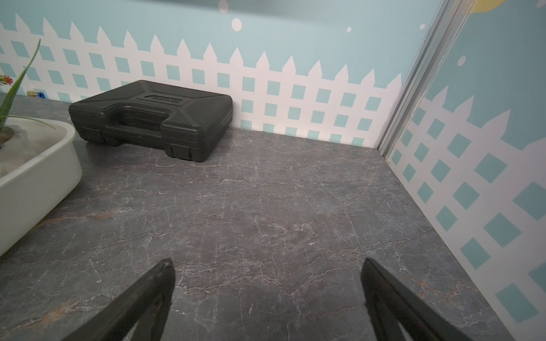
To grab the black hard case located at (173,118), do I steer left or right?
Should be left.

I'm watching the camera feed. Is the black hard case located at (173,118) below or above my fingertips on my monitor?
In the picture, the black hard case located at (173,118) is above the fingertips.

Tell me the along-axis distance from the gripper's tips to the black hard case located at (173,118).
Roughly 25.7 centimeters.

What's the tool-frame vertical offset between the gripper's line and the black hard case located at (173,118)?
Target offset 1.1 centimeters up.

